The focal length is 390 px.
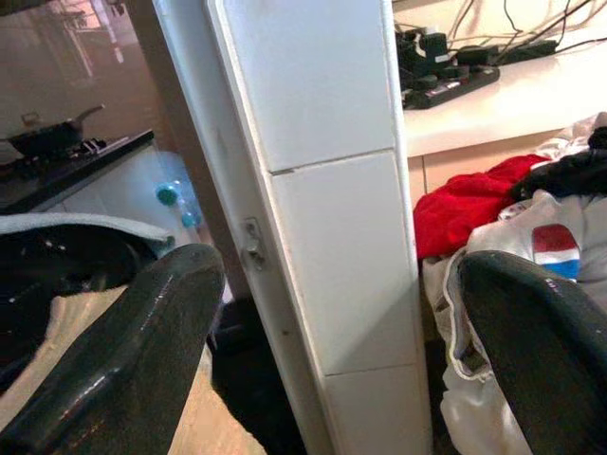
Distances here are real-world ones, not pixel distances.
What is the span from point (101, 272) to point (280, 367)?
260 mm

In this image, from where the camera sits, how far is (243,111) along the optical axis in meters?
0.34

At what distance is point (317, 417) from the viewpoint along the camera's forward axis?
0.51m

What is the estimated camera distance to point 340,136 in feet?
1.15

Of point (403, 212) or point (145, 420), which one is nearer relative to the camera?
point (145, 420)

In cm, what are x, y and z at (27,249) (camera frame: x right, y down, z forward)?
(-21.0, 1.5, 28.6)

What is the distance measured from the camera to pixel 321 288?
42.8cm

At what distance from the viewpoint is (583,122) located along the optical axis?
520 mm

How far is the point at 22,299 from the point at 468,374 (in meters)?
0.35

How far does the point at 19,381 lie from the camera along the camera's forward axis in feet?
0.72

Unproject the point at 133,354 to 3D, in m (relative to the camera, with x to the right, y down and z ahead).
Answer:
(-0.027, 0.020, 0.060)

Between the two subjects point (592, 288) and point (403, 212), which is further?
point (403, 212)

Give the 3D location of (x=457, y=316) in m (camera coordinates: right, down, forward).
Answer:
(0.131, 0.076, 0.337)

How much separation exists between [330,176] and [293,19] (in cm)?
13.8

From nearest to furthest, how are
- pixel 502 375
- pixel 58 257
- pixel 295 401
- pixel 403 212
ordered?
pixel 502 375, pixel 58 257, pixel 403 212, pixel 295 401

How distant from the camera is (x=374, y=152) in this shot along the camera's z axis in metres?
0.36

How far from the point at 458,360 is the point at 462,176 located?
0.940 feet

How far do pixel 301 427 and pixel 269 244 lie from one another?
10.99 inches

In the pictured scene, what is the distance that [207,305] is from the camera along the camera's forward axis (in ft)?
0.30

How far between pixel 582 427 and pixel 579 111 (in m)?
0.65

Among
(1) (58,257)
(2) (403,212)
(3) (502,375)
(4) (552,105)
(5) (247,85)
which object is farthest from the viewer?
(4) (552,105)

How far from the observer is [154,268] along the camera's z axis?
7.9cm

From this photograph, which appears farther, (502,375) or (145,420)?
(502,375)
